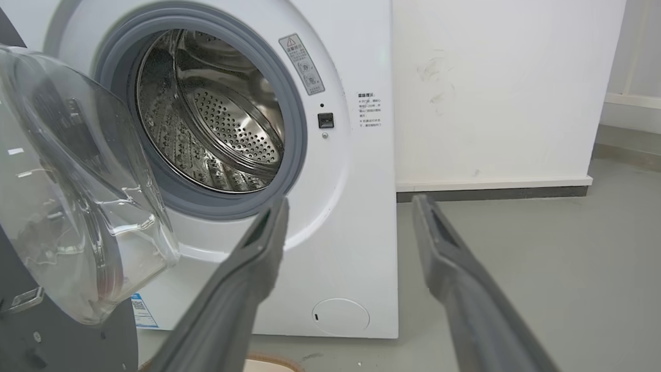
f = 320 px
(1) depth from camera for the spot at (445, 142)
Solution: 101.6cm.
(2) Is it the spot at (264, 238) or the spot at (341, 27) that's closer to the camera?
Solution: The spot at (264, 238).
(3) What is the distance between the spot at (264, 238) and the spot at (341, 27), measured point to point?
Solution: 35.6cm.
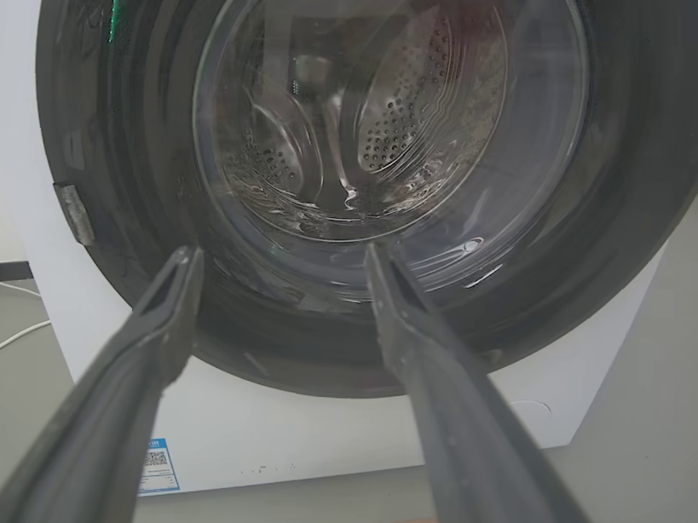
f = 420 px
(4) depth from camera for the door at (654, 150)
Solution: 33.9cm.
(5) Is it the spot at (9, 276) or the spot at (447, 43) that's closer to the camera?
Solution: The spot at (447, 43).
(6) What is the distance between the spot at (122, 106) and the door at (654, 150), measured point to point?
Solution: 39.2cm.
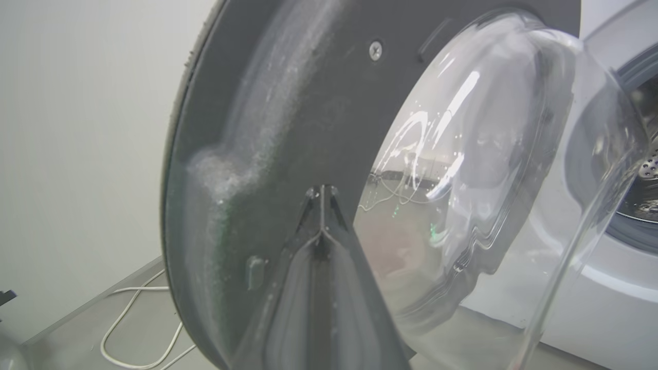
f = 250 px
(7) depth from camera for the spot at (149, 278)
Solution: 78.8cm.
(8) Is it the spot at (151, 298) or the spot at (81, 351) that's closer to the camera?
Solution: The spot at (81, 351).
(9) What is the distance between the spot at (81, 351) and the spot at (151, 298), measured point to point?
Solution: 18.5cm.
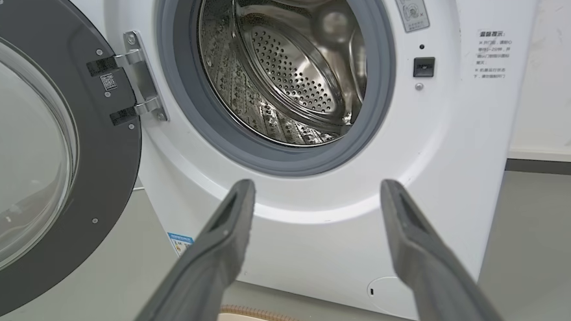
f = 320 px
(10) depth from camera for the washing machine at (314, 227)
Solution: 52.1cm.
(11) Is it the spot at (468, 320) or the spot at (433, 58) that's closer to the camera?
Solution: The spot at (468, 320).
(12) What is the distance between the spot at (213, 155) and the washing machine at (314, 227), measured point to point?
Solution: 20.9cm.
